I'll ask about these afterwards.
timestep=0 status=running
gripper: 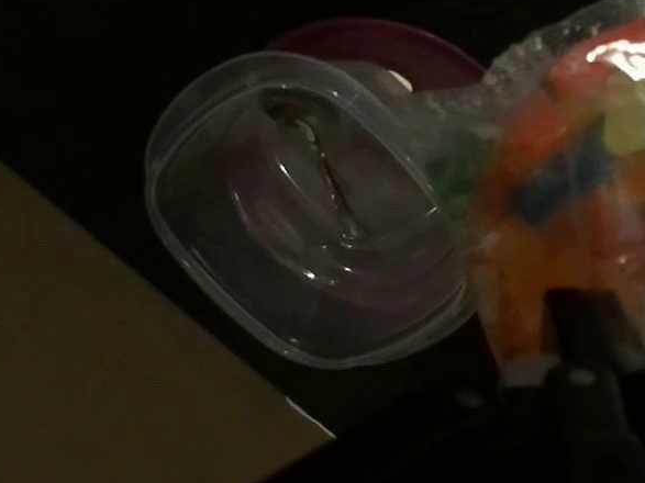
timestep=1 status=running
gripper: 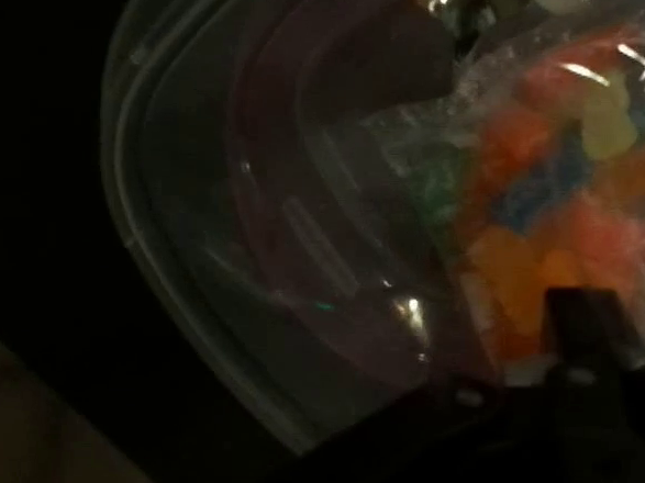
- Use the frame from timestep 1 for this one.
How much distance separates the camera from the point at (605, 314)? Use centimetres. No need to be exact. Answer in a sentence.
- As far as I can tell, the point at (605, 314) is 15 centimetres from the camera.
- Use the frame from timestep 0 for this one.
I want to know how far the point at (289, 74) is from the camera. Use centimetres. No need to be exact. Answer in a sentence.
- The camera's distance to the point at (289, 74) comes out to 36 centimetres.
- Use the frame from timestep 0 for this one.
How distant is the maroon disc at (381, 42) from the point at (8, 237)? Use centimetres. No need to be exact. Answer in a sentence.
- The actual distance between the point at (8, 237) and the maroon disc at (381, 42) is close to 28 centimetres.
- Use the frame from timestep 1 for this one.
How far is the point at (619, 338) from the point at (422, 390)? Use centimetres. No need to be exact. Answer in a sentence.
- In the real scene, the point at (619, 338) and the point at (422, 390) are separated by 4 centimetres, point to point.
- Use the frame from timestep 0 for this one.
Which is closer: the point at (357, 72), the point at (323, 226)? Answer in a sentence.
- Between the point at (357, 72) and the point at (323, 226), the one more in the foreground is the point at (357, 72).
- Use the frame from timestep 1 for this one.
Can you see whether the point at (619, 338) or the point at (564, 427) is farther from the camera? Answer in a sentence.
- Between the point at (619, 338) and the point at (564, 427), the one lying at greater depth is the point at (619, 338).
